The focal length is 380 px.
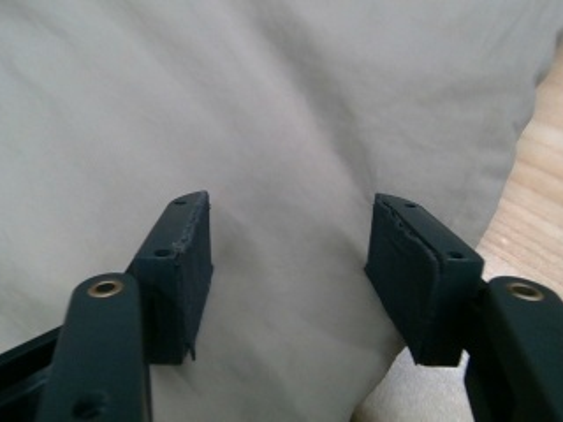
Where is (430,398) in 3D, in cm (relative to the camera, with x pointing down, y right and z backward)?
(4.7, 3.7, -9.7)

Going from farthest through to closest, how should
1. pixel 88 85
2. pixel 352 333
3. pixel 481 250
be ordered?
pixel 88 85, pixel 481 250, pixel 352 333

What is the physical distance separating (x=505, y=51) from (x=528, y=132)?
0.040 meters

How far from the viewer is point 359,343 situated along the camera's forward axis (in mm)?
91

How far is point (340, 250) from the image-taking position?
102mm

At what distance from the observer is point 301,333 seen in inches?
3.62

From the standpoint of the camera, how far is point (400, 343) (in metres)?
0.090

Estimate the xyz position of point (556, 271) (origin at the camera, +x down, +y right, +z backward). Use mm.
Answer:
(18, 81, -117)

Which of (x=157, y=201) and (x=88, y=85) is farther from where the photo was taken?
(x=88, y=85)

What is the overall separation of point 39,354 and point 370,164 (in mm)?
96

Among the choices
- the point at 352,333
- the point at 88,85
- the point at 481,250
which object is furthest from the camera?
the point at 88,85

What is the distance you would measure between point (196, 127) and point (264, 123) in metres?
0.023

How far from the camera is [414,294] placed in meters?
0.079

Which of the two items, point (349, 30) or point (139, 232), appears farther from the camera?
point (349, 30)

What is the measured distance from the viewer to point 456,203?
109mm

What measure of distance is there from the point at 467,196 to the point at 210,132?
8.1 centimetres

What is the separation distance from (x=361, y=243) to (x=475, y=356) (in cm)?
3.9

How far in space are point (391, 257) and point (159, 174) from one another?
0.073 m

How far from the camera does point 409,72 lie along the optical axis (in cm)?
14.2

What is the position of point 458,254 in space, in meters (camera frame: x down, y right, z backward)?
(0.008, 0.032, -0.072)

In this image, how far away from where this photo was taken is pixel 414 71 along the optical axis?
0.470 ft

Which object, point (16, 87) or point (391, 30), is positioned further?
point (391, 30)

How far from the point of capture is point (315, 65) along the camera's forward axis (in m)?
0.142
